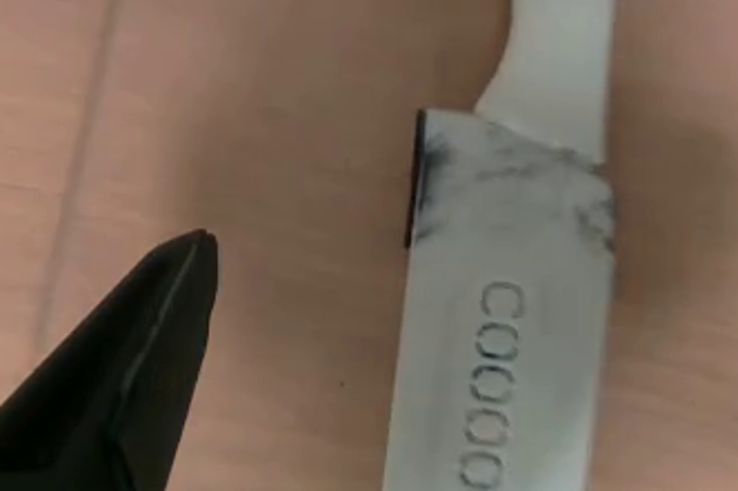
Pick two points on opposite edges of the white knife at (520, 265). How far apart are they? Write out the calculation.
Actual size ≈ 4.7 cm
Edge pixels: (412, 255), (611, 274)
Size in the image = √((611 − 412)² + (274 − 255)²) = 200 px
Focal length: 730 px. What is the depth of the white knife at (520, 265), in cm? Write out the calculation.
Distance = focal length × actual size ÷ size in the image = 730 × 4.7 ÷ 200 = 17.2 cm
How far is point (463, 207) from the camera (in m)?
0.16
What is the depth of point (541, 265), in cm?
16.3
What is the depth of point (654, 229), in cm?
17.9
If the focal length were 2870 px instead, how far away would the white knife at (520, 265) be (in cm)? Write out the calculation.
Distance = focal length × actual size ÷ size in the image = 2870 × 4.7 ÷ 200 = 67.4 cm
